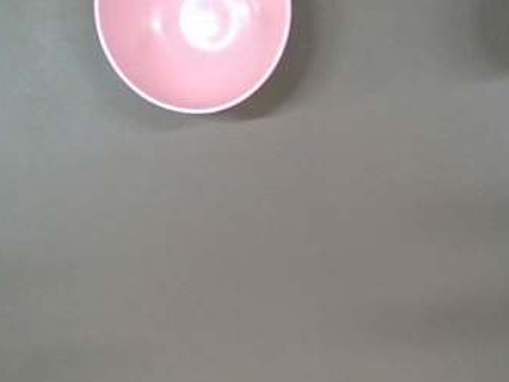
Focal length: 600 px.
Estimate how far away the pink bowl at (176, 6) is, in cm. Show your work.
Physical span ≈ 13.5 cm
Edges: (94, 6), (289, 6)
Apparent span = 289 − 94 = 195 px
Distance = focal length × physical span ÷ apparent span = 600 × 13.5 ÷ 195 = 41.5 cm
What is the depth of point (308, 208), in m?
0.485
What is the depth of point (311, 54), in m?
0.454
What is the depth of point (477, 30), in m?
0.439
